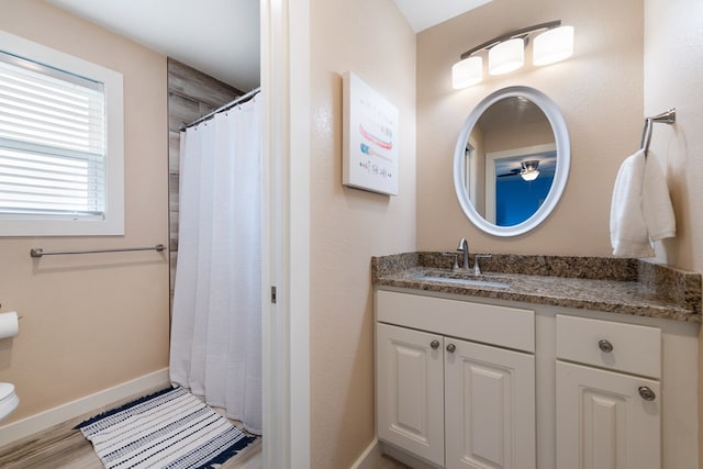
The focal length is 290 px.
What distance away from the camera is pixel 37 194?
160 cm

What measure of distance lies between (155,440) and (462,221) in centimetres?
206

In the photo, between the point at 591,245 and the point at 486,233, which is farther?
the point at 486,233

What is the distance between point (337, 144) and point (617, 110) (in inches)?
52.2

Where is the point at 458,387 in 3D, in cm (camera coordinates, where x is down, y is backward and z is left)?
(63, -118, -44)

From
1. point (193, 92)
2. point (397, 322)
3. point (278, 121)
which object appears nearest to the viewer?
point (278, 121)

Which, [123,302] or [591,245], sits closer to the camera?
[591,245]

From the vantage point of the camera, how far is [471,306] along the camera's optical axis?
3.80 feet

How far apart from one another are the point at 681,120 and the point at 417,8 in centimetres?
138

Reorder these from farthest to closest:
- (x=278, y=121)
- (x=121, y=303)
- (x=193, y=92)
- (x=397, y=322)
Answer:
(x=193, y=92) → (x=121, y=303) → (x=397, y=322) → (x=278, y=121)

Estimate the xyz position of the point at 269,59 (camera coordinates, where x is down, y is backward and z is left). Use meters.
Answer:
(-0.60, -0.97, 0.28)

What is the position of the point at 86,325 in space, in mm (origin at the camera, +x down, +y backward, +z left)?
(558, -1745, 1624)

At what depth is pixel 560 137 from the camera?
4.79 feet

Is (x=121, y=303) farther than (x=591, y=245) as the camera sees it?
Yes

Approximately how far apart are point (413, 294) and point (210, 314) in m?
1.31

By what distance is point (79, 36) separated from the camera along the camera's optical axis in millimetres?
1724

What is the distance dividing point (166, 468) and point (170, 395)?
27.6 inches

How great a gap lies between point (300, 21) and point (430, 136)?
1.08 meters

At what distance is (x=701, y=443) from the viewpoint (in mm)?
806

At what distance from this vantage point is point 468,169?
172 cm

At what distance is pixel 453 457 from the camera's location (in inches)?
47.0

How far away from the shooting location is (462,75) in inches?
64.9

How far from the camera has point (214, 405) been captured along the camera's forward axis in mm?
1791
